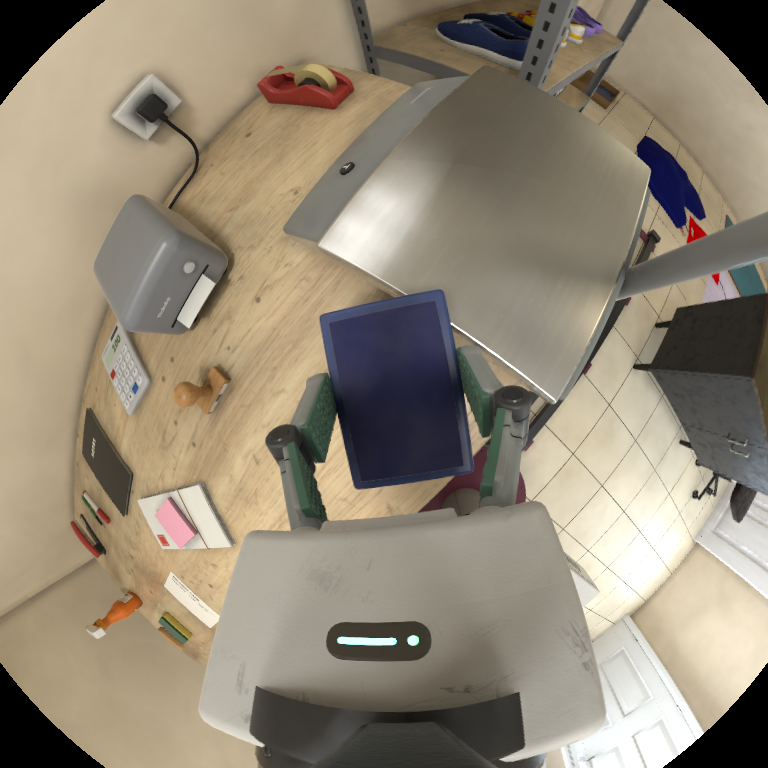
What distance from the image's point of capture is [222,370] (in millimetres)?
332

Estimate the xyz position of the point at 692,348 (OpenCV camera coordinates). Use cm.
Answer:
(120.6, -13.9, 63.9)

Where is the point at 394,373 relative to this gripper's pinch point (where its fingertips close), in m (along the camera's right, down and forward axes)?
(-0.001, -0.007, -0.002)

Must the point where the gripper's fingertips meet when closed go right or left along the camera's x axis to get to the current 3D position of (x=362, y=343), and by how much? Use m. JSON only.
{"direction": "left", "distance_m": 0.018}

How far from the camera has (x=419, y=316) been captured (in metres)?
0.15

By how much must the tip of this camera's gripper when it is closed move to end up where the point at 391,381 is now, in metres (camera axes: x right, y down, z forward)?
(-0.002, -0.002, -0.001)

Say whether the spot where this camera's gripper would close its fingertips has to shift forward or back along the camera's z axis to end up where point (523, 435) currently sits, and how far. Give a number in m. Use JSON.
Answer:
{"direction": "back", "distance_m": 0.049}

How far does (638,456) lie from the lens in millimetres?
1059

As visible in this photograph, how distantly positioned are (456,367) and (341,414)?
0.07 metres

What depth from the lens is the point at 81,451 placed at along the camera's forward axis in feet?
1.37

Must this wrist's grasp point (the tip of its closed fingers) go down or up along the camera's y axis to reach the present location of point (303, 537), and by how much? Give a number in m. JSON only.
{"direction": "down", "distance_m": 0.035}

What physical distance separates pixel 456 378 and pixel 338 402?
0.226 feet

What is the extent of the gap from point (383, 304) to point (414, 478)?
0.337 feet

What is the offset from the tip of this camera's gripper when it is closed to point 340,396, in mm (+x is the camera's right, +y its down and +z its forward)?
(-31, 6, 6)

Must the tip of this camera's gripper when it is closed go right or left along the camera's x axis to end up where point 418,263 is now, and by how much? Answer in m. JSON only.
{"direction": "right", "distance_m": 0.019}

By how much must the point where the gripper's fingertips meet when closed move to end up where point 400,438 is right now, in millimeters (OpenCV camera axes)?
(3, 30, 1)

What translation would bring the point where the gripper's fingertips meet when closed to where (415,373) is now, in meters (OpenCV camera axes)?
(0.011, -0.007, -0.003)

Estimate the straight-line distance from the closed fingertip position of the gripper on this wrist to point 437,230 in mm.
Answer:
127

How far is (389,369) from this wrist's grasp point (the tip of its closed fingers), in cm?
1.0

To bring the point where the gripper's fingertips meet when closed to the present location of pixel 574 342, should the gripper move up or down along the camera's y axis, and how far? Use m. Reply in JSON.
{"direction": "up", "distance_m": 0.033}
